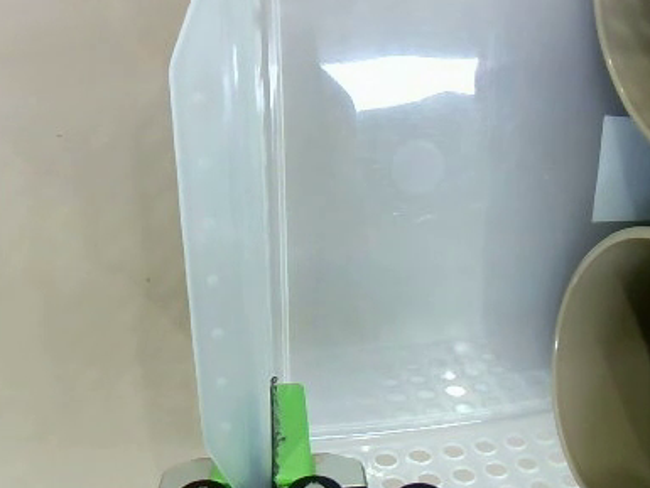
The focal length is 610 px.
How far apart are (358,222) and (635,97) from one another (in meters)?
0.092

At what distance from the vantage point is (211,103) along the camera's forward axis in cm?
9.2

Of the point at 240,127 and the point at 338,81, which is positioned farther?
the point at 338,81

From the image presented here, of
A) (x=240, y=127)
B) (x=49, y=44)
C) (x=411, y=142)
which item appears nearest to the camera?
(x=240, y=127)

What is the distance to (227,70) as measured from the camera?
9.2cm

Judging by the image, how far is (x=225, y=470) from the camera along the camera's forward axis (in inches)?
4.16

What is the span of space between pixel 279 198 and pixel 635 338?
0.419ft

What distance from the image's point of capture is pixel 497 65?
0.177 meters

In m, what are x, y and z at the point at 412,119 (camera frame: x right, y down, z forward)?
(0.027, -0.037, 0.179)

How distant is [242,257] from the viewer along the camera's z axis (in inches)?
3.93

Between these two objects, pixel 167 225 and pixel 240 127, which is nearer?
pixel 240 127

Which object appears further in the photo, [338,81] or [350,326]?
[350,326]

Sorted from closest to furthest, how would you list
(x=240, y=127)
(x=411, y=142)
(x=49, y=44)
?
(x=240, y=127) < (x=49, y=44) < (x=411, y=142)

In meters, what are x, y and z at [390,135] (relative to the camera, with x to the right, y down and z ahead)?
(0.020, -0.032, 0.180)

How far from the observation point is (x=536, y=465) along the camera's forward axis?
0.203m

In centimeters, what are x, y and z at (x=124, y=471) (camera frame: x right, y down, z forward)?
(-7.4, 8.7, 21.3)

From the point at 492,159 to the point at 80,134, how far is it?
12.5 centimetres

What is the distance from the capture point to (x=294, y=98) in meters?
0.172

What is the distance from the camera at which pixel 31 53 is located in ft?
0.512

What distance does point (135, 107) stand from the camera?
6.53 inches

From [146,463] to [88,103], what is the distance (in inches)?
5.21

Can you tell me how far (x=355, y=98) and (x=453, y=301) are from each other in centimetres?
7.5

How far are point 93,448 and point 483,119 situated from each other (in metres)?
0.178
